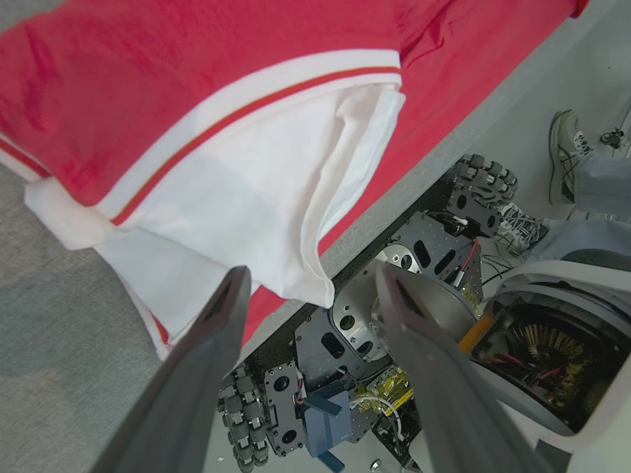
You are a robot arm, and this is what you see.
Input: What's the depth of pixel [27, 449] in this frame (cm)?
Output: Depth: 14.3 centimeters.
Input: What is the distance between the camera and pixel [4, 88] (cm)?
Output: Somewhere near 10.9 centimeters.
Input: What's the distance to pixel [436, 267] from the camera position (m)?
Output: Close to 0.486 meters.
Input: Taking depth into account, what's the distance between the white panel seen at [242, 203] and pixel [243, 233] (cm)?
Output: I'd say 1.5 centimeters.
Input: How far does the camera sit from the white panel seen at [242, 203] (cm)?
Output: 16.3 centimeters, roughly.
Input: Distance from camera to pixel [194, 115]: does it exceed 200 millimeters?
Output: no
